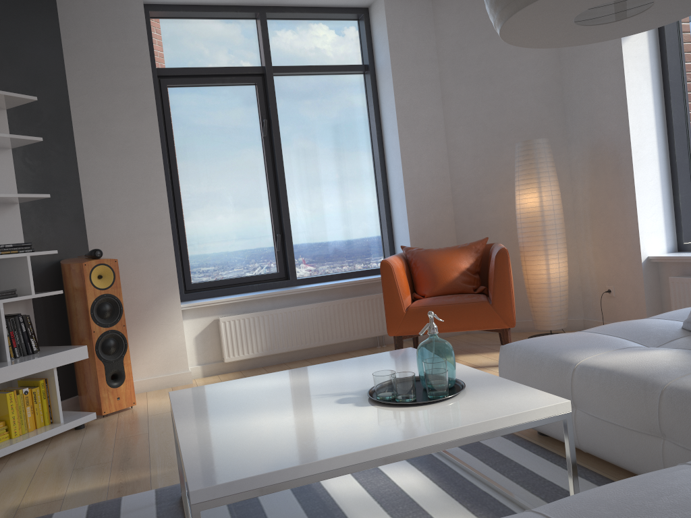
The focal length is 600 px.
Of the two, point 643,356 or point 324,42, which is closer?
point 643,356

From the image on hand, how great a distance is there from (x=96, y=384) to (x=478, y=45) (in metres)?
3.97

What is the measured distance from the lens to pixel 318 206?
537 cm

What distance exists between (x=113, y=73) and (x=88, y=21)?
0.39 m

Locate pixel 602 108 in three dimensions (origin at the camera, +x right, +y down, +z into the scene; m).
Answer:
(1.90, -1.12, 4.43)

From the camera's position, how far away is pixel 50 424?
3.53 m

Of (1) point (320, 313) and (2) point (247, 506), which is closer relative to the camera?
(2) point (247, 506)

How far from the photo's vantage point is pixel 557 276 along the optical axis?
14.7ft

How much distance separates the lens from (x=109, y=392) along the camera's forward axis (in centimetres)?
385

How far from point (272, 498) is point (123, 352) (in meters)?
2.02

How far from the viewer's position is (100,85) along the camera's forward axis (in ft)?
14.3

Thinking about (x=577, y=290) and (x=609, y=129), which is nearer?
(x=609, y=129)

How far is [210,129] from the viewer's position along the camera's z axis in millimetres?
5060

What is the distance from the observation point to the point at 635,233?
4.28m

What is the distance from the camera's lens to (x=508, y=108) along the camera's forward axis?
5.00 meters

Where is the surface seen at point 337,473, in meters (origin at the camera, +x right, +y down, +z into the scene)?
(-0.02, 0.54, 1.52)

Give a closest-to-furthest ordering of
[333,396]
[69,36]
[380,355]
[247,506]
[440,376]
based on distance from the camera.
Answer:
[440,376] < [333,396] < [247,506] < [380,355] < [69,36]

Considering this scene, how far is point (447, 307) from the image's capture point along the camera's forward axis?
4057 mm

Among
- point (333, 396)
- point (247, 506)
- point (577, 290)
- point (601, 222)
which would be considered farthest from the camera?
point (577, 290)

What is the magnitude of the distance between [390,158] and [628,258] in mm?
2120

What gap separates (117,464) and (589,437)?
218 centimetres

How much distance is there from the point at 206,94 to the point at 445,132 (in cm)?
208

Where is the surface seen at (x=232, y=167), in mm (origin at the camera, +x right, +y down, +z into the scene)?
(-967, -782, 5121)
